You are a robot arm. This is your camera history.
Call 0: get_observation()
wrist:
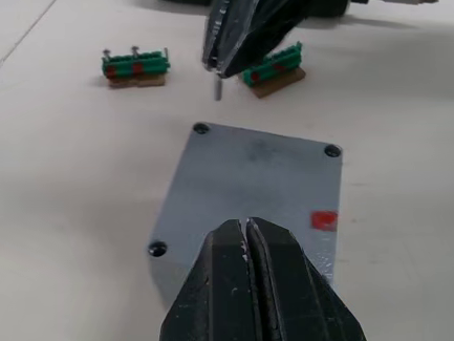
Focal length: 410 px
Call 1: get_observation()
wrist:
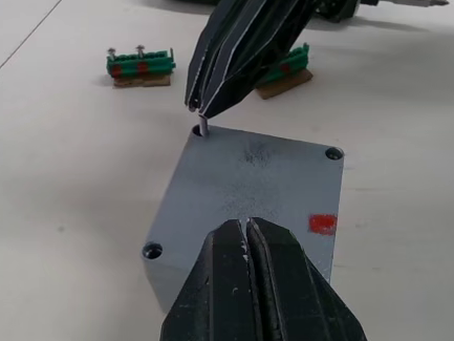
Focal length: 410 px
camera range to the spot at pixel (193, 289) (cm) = 7.0
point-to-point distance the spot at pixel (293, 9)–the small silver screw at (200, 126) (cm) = 6.3
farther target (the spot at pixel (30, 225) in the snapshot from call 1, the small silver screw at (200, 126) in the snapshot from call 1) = spot at pixel (30, 225) in the snapshot from call 1
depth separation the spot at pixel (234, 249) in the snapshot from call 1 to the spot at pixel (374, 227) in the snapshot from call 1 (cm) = 15.5
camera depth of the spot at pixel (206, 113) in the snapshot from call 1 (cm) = 17.9
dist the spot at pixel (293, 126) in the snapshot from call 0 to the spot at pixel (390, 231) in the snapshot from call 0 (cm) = 9.3
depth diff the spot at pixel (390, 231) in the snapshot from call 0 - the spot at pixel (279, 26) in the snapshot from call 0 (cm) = 7.3
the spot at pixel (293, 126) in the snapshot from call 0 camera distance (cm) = 28.2
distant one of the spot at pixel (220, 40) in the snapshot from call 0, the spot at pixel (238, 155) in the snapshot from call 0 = spot at pixel (238, 155) in the snapshot from call 0
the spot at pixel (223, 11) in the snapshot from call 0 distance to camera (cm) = 15.8
